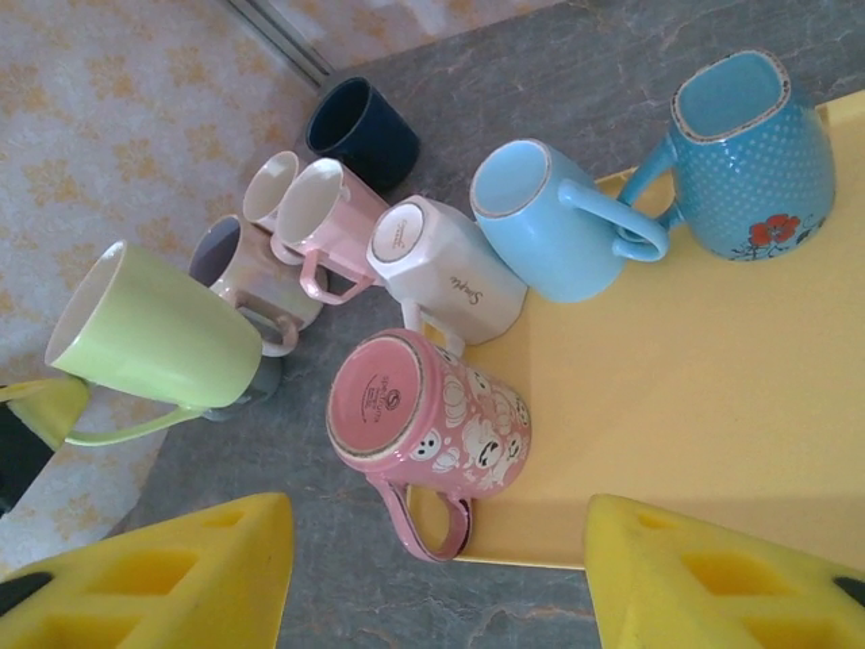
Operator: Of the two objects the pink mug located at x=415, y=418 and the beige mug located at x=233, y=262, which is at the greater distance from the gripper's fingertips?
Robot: beige mug
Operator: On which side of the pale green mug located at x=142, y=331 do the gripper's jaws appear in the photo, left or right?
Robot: right
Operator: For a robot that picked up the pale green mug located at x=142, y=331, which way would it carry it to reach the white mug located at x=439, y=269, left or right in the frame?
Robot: right
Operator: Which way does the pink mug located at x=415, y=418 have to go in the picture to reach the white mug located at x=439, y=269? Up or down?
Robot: up
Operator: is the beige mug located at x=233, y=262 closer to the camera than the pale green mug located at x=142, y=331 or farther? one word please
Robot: farther
